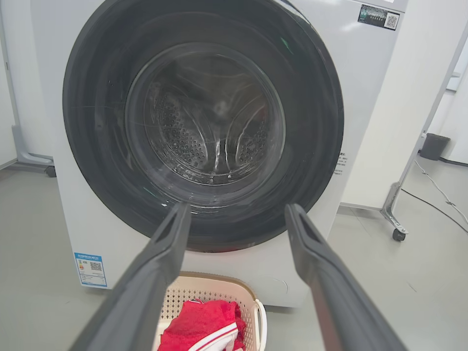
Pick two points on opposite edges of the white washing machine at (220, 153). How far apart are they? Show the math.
Physical span ≈ 55.6 cm
Opposite edges: (54, 153), (356, 153)
Span in pixels = 356 - 54 = 302 px
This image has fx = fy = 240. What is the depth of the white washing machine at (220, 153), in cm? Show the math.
Depth = focal length × physical span / span in pixels = 240 × 55.6 / 302 = 44.2 cm
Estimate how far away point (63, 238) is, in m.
0.739
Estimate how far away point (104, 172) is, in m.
0.424
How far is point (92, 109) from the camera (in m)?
0.383
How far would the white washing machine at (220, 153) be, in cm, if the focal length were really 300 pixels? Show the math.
Depth = focal length × physical span / span in pixels = 300 × 55.6 / 302 = 55.2 cm
